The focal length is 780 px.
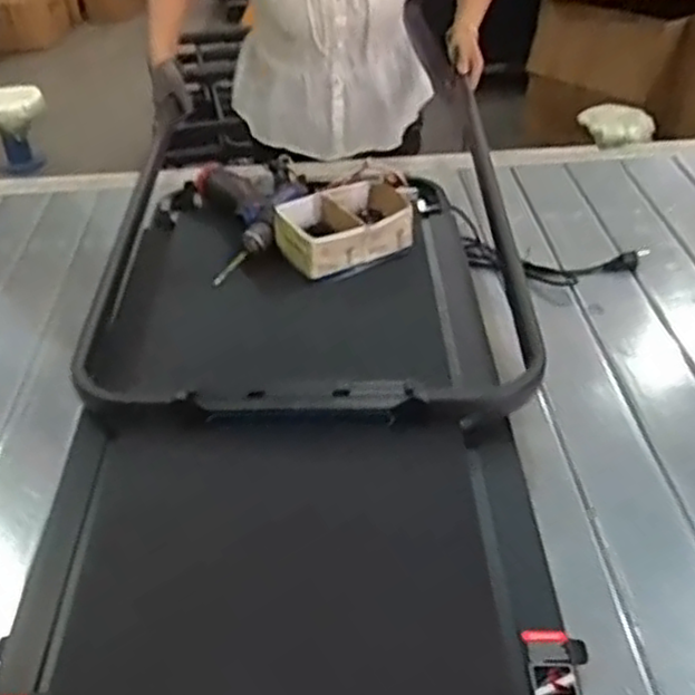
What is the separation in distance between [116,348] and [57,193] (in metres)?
0.75

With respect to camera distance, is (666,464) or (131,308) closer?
(666,464)

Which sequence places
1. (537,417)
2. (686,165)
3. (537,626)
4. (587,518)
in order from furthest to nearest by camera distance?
(686,165) → (537,417) → (587,518) → (537,626)

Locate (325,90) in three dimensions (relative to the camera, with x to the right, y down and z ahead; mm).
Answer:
(-53, -500, 1672)

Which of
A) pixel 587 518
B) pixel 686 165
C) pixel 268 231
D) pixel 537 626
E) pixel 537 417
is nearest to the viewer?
pixel 537 626

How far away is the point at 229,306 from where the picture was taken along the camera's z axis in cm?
112.9

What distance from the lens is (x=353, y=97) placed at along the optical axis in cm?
168.8

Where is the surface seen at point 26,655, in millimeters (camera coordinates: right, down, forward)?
(-299, 286, 670)

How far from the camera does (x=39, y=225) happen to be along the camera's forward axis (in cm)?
154.9

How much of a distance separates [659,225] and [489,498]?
2.717 ft

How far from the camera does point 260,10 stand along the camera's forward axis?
162.1cm

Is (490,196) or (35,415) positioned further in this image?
(490,196)

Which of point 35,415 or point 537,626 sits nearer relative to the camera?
point 537,626

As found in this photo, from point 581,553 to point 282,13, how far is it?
46.61 inches

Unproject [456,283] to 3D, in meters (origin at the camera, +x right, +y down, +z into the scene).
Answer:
(0.146, -0.081, 1.125)

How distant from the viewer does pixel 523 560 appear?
0.73 metres

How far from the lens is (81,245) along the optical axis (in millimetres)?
1452

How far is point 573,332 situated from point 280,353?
17.73 inches

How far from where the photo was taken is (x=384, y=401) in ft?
2.79

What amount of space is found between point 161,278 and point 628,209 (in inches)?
33.78

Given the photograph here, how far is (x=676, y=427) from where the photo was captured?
3.279ft

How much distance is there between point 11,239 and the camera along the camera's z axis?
1.51m

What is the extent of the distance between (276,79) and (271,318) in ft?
2.46
